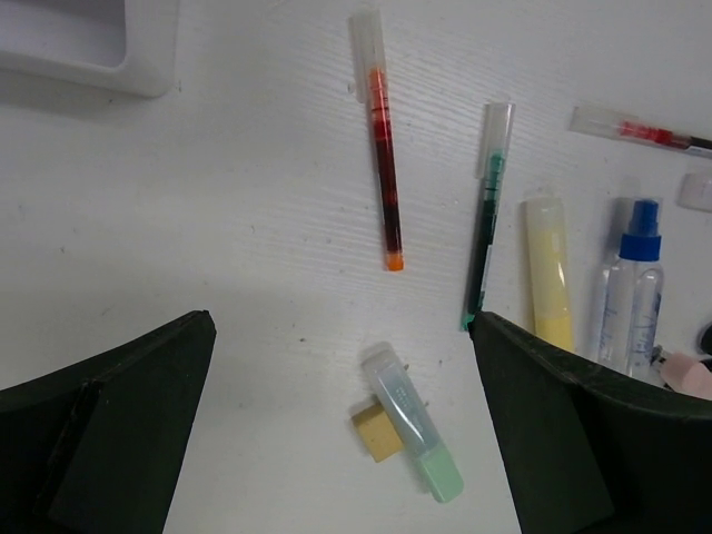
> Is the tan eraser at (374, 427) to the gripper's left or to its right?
To grasp the tan eraser at (374, 427), the jaws have to slide right.
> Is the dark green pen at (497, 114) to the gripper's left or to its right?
To grasp the dark green pen at (497, 114), the jaws have to slide right.
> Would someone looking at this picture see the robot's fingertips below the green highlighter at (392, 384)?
No.
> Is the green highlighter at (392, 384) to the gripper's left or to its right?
To grasp the green highlighter at (392, 384), the jaws have to slide right.
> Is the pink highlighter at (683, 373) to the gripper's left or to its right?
To grasp the pink highlighter at (683, 373), the jaws have to slide right.
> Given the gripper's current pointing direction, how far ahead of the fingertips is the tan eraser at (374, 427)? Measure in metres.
Along where the gripper points, the separation between its tips and the tan eraser at (374, 427) is 0.017 m.
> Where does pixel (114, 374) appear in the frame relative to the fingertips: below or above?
Pixel (114, 374) appears below the fingertips in the frame.
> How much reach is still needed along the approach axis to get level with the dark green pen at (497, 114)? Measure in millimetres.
Ignoring sideways offset, the dark green pen at (497, 114) is ahead of the fingertips along the tool axis by 152 mm.
